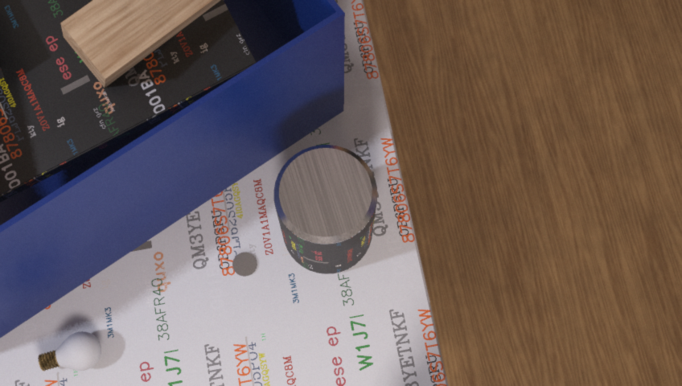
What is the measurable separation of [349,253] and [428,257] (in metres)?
0.855

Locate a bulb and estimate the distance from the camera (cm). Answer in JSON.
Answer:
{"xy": [73, 353], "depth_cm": 65.0}

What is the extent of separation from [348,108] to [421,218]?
0.783m

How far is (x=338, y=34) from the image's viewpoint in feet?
1.977

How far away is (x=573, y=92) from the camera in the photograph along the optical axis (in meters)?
1.577

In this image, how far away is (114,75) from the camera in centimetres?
60.0

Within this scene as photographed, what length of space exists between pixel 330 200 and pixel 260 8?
0.804 ft

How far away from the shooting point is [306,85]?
2.112ft

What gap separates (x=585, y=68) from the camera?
1.591 meters

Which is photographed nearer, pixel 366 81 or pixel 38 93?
pixel 38 93

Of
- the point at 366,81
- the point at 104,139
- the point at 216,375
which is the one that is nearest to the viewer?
the point at 104,139

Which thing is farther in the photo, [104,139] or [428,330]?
[428,330]

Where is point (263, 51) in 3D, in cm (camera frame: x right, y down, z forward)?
(-6.9, -12.5, 75.6)

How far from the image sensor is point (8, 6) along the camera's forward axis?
647 millimetres

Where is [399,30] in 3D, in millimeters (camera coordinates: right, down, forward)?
(110, -306, 1615)

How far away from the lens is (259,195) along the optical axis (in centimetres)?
71.9

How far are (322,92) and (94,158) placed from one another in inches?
8.16

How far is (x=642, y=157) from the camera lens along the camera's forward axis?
1.539m
